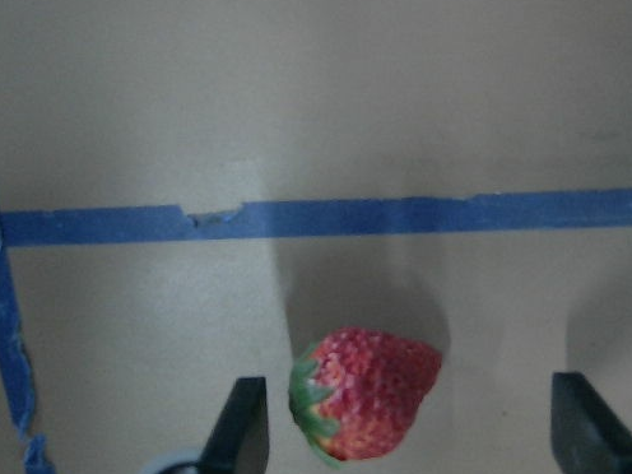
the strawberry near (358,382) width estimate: 3.2 centimetres
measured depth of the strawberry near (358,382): 13.7 centimetres
